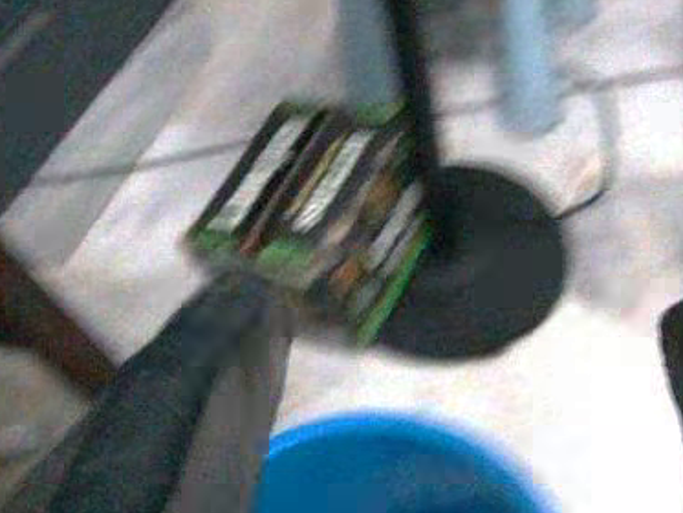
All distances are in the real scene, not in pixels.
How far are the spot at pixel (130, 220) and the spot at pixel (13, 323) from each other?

approximately 48.9 cm

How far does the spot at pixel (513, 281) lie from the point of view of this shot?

approximately 79.7 cm

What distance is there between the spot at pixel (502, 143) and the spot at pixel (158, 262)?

approximately 46.1 cm

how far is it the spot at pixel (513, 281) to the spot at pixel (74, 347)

approximately 44.6 cm

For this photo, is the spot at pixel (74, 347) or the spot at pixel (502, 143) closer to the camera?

the spot at pixel (74, 347)

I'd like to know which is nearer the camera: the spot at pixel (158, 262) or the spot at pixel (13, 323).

the spot at pixel (13, 323)

